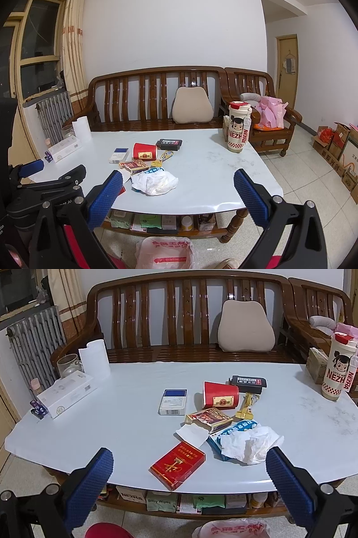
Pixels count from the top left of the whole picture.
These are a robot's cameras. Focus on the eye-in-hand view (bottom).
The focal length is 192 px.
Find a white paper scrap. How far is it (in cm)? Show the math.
Pixel: (192, 434)
Endpoints: (180, 428), (205, 441)
Apparent size = √((205 − 180)² + (441 − 428)²) = 28 px
Physical size ≈ 6.1 cm
Depth = focal length × physical size / apparent size = 192 × 6.1 / 28 = 41.8 cm
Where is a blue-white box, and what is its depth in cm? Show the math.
Pixel: (172, 401)
Endpoints: (160, 402), (186, 402)
Apparent size = 186 − 160 = 26 px
Physical size ≈ 6.6 cm
Depth = focal length × physical size / apparent size = 192 × 6.6 / 26 = 48.7 cm
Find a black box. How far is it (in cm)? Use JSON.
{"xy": [248, 384], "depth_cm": 51.1}
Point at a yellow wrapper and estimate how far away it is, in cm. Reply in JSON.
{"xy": [247, 404], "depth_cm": 43.4}
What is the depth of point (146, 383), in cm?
59.1
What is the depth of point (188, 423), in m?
0.407
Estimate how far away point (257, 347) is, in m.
1.268
